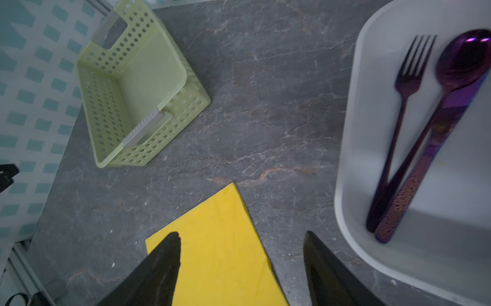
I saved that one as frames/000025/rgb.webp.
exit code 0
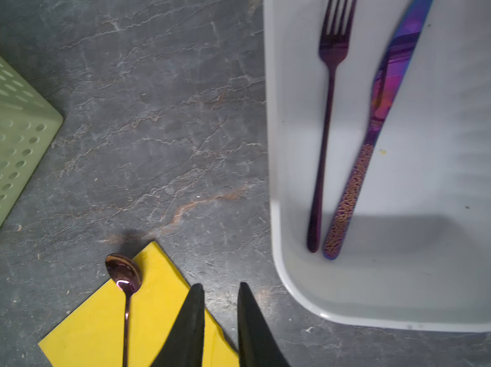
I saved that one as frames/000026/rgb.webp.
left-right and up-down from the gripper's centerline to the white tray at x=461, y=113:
Right: 19.5 centimeters; up: 5.6 centimeters.
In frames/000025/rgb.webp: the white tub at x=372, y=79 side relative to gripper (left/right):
Right.
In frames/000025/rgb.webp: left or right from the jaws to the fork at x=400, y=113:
Right.
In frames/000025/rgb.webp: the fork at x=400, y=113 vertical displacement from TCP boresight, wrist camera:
Up: 2.9 centimeters.
